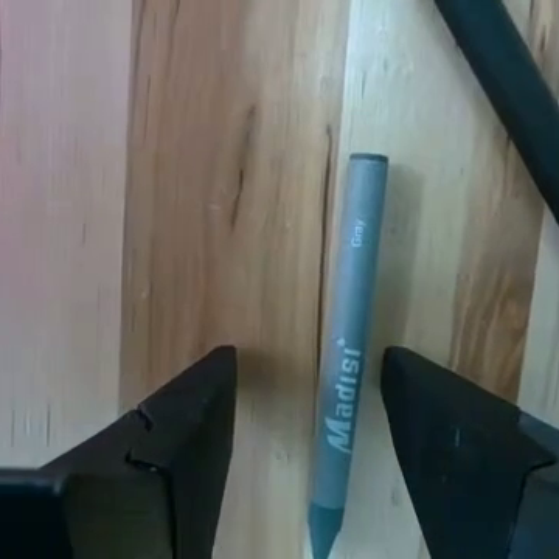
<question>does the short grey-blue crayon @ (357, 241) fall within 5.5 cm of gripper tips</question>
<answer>yes</answer>
